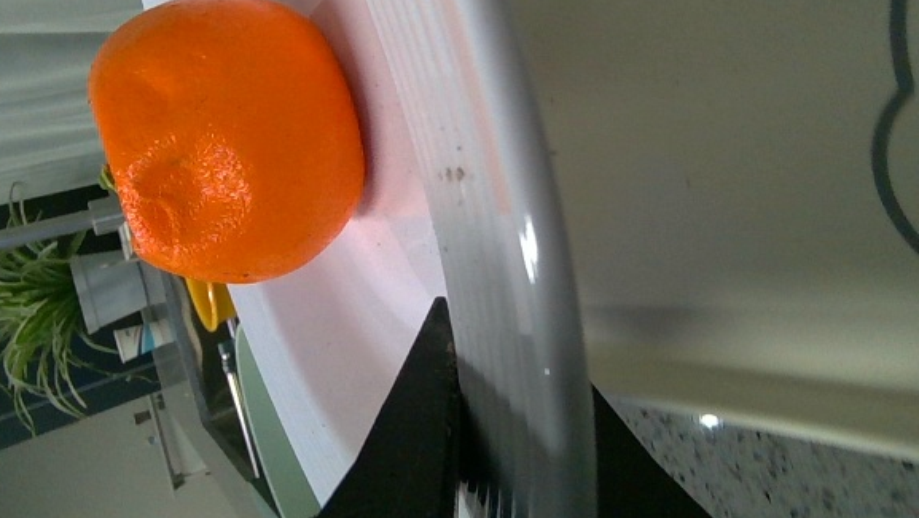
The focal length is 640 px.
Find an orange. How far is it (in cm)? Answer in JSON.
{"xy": [223, 109], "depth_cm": 12.8}
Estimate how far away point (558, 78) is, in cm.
15.5
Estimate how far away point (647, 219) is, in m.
0.141
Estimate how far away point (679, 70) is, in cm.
12.5
